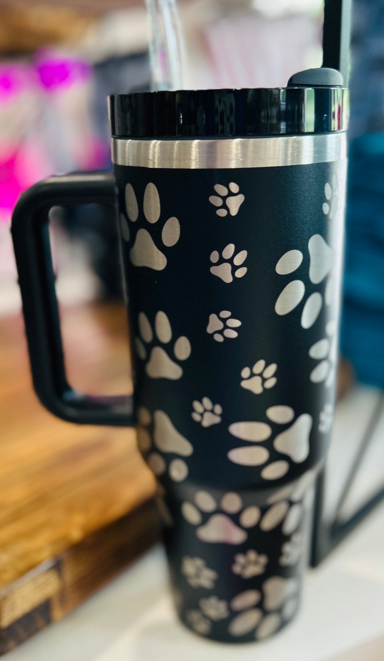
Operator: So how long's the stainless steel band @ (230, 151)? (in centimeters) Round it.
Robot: 10 cm
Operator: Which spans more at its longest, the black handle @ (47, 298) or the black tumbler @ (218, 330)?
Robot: the black tumbler
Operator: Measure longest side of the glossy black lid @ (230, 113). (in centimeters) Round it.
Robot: 10 cm
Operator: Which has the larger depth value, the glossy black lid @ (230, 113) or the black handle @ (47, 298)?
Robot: the black handle
